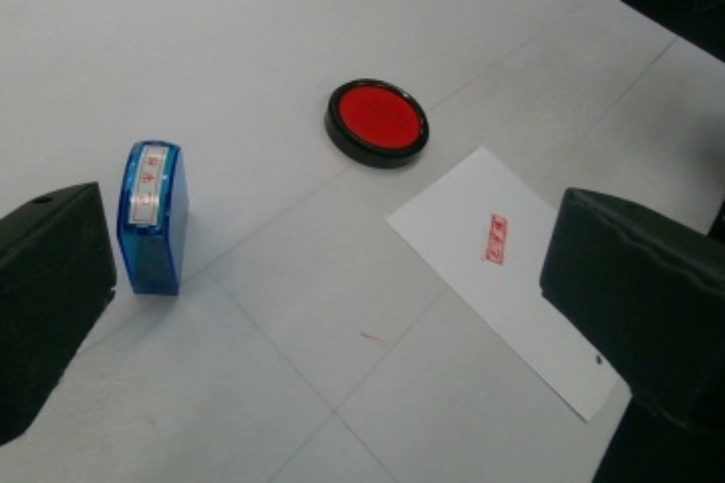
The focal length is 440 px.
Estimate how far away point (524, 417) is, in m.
0.21
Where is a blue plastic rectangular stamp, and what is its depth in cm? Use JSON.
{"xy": [154, 194], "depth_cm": 16.7}
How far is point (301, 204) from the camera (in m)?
0.25
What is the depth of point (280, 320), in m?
0.21
